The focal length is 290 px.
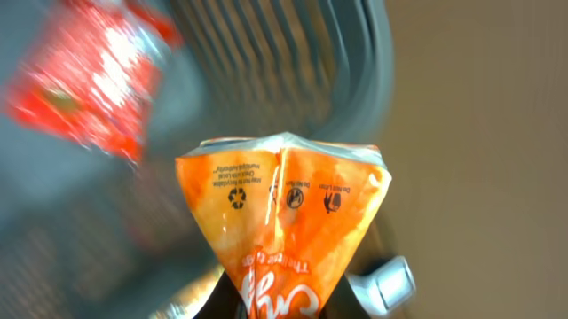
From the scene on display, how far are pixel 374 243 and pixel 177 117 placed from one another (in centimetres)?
55.2

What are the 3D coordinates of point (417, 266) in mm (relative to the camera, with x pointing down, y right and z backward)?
(260, 326, -701)

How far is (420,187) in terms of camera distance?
574 millimetres

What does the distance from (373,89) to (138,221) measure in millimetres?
331

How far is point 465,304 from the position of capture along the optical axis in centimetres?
65.0

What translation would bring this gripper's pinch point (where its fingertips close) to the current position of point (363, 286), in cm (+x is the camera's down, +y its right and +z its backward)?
(24.3, 17.4, -53.2)

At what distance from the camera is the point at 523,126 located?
0.393 meters

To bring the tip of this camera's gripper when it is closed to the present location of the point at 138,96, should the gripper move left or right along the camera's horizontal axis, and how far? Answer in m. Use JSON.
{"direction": "left", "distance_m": 0.167}

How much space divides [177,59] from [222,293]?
35.4 cm

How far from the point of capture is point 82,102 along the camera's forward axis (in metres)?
0.297

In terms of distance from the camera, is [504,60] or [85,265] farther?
[504,60]

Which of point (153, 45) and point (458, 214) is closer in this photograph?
point (153, 45)

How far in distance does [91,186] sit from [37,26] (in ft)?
0.546

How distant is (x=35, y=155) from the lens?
0.928 feet

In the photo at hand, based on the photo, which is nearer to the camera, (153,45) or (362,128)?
(362,128)

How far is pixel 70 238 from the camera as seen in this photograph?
0.330m

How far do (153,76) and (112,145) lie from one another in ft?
0.303

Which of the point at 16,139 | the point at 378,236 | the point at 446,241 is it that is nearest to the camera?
the point at 16,139

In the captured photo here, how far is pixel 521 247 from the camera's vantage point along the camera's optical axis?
487 millimetres

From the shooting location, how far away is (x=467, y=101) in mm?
427

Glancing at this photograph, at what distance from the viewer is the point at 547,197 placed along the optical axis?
0.418 meters

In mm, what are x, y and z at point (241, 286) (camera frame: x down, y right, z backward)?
(29, -10, -67)

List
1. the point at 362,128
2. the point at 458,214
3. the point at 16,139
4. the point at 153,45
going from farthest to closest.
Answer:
the point at 458,214, the point at 153,45, the point at 16,139, the point at 362,128

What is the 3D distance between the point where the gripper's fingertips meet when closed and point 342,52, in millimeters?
183

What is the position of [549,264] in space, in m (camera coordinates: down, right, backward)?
(0.171, 0.436, -0.469)

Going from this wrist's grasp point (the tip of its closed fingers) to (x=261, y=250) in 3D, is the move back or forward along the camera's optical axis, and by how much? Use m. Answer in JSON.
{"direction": "back", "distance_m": 0.025}

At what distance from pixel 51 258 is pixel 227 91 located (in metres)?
0.277
